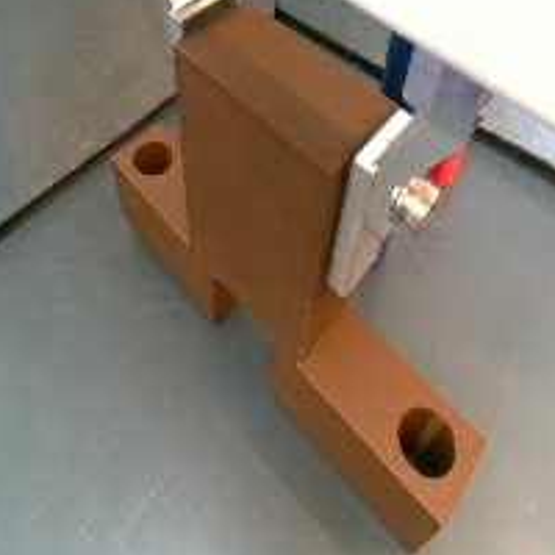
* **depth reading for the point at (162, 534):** 0.16 m
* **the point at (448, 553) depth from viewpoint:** 0.16 m
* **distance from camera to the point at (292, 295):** 0.16 m
